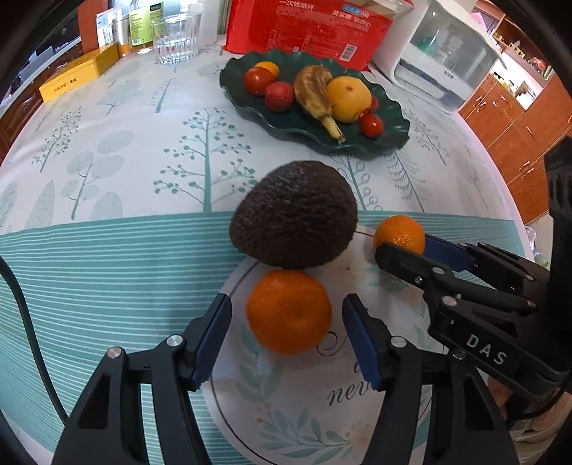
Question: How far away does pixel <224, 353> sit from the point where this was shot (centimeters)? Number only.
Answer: 11.6

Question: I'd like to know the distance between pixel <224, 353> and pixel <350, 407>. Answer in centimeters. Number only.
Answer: 9.4

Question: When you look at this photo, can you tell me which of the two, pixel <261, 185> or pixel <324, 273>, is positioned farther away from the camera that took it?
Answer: pixel <324, 273>

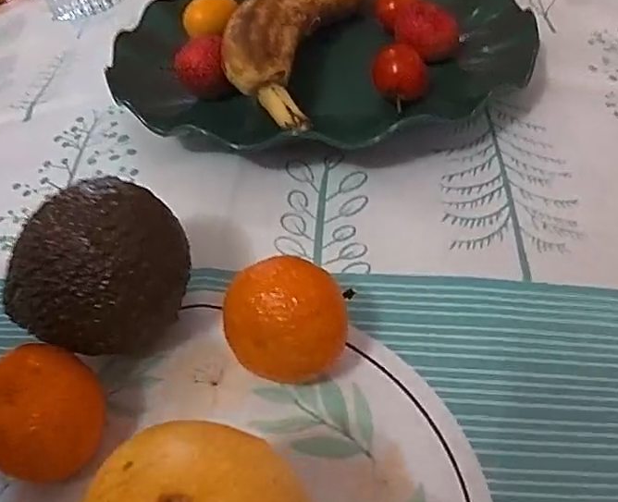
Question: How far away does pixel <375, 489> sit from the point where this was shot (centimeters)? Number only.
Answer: 15.7

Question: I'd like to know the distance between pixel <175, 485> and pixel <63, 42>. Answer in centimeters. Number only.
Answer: 41.7

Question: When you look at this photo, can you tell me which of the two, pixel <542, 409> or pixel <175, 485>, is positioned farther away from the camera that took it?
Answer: pixel <542, 409>

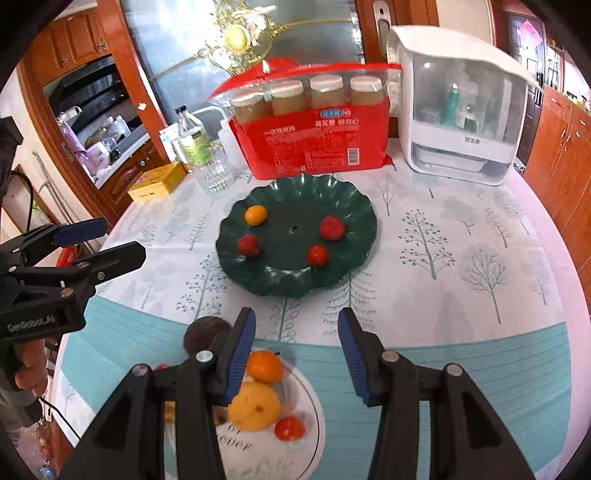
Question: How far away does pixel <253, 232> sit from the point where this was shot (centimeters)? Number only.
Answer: 35.8

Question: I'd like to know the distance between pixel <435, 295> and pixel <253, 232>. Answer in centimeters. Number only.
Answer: 28.4

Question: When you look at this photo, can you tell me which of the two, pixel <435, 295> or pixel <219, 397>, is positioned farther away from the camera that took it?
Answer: pixel <435, 295>

